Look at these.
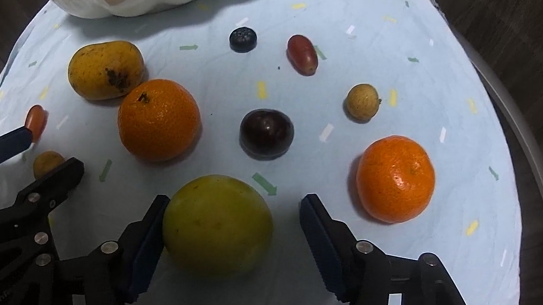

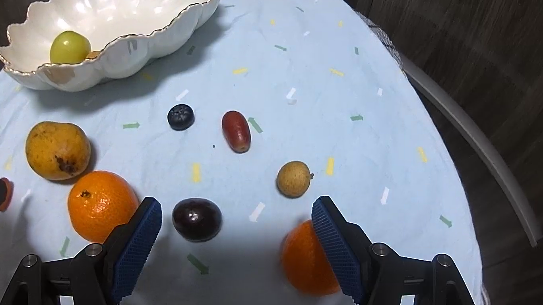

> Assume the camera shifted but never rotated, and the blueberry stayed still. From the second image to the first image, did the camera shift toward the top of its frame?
no
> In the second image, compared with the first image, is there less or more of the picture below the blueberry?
less
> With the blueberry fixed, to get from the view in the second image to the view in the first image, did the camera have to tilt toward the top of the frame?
no
